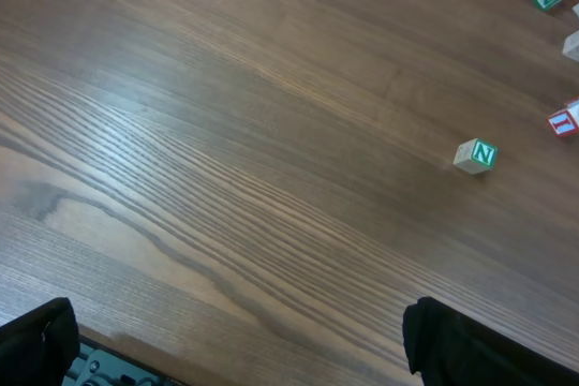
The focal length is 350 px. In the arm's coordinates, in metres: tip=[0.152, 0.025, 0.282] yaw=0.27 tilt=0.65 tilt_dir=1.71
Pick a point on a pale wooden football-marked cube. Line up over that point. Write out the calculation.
Pale wooden football-marked cube: at (475, 156)
Spot straight below the gripper: (219, 273)
Error right in the image ≈ 0.299 m
Error up in the image ≈ 0.137 m
Image right, in the arm's axes = (cos(yaw), sin(yaw)) = (cos(0.27), sin(0.27)) = (0.964, 0.267)
Image up, in the arm's axes = (-sin(yaw), cos(yaw)) = (-0.267, 0.964)
Move = error right × image right + error up × image up = 0.299 × (0.964, 0.267) + 0.137 × (-0.267, 0.964) = (0.252, 0.212) m
Goal = tip + move = (0.152, 0.025) + (0.252, 0.212) = (0.404, 0.237) m
Length of the move = √(0.252² + 0.212²) = 0.329 m
Lined up before moving (within 0.02 m)? 0.329 ≥ 0.02, so no
